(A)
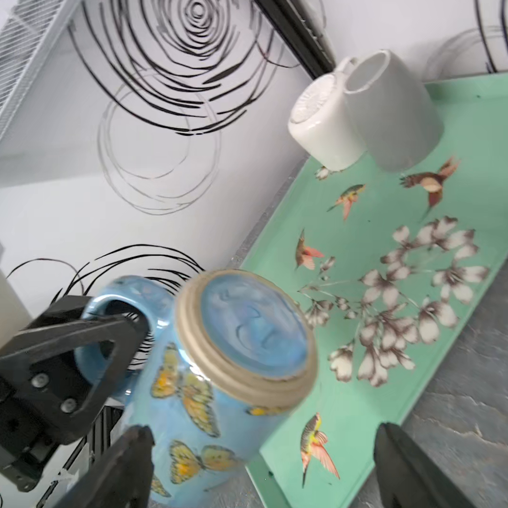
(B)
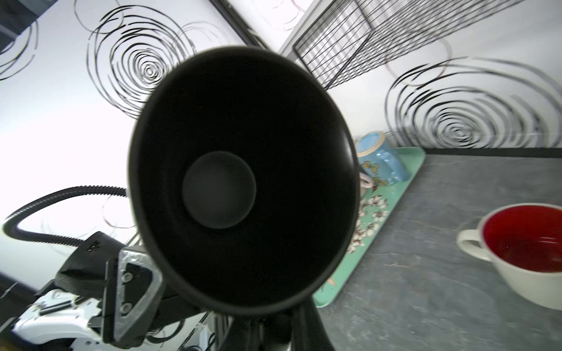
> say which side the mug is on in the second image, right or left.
right
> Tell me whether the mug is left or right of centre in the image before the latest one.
right
